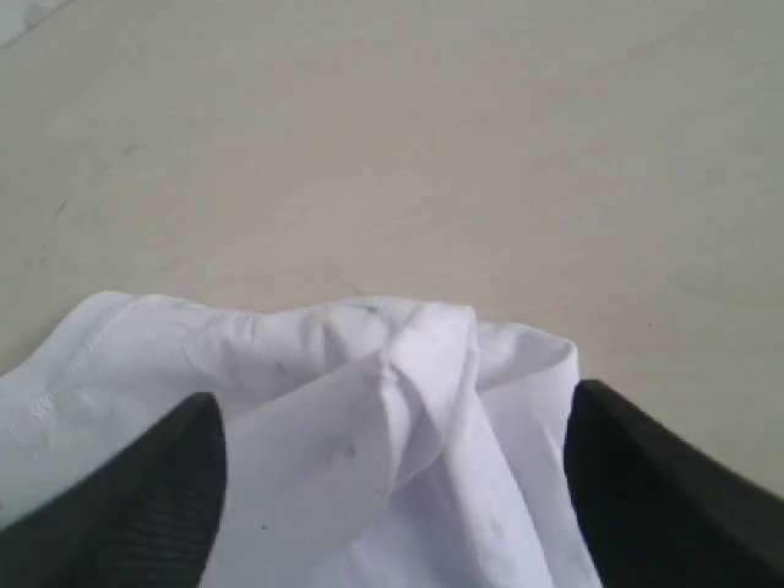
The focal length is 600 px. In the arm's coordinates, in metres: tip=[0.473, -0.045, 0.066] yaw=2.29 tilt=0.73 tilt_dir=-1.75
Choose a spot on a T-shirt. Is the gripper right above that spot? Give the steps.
T-shirt: at (404, 369)
Going straight down, the gripper lands at: (479, 426)
Gap right in the image ≈ -0.017 m
Gap up in the image ≈ 0.015 m
Image right, in the arm's axes = (cos(yaw), sin(yaw)) = (cos(2.29), sin(2.29)) = (-0.659, 0.752)
Image up, in the arm's axes = (-sin(yaw), cos(yaw)) = (-0.752, -0.659)
Move = gap right · image right + gap up · image up = -0.017 · (-0.659, 0.752) + 0.015 · (-0.752, -0.659) = (0.000, -0.023) m
Goal = tip + move = (0.473, -0.045) + (0.000, -0.023) = (0.473, -0.068) m
Distance to move = √(0.000² + (-0.023)²) = 0.023 m
Lined up (within 0.02 m)? 0.023 ≥ 0.02, so no
